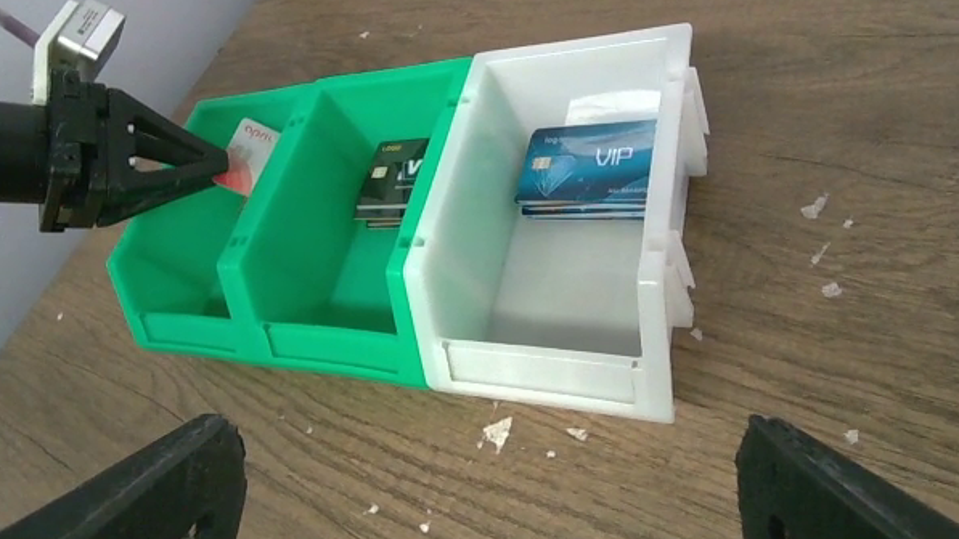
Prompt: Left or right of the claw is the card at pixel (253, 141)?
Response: The answer is left.

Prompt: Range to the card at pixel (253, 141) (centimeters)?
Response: Depth: 43.6 cm.

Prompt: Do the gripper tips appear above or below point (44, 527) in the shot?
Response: The gripper tips appear above point (44, 527) in the shot.

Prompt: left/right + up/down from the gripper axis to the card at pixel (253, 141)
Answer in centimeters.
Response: Go 16.5 cm to the left and 5.8 cm down.

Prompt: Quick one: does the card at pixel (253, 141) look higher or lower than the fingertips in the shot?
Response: In the shot, the card at pixel (253, 141) appears higher than the fingertips.

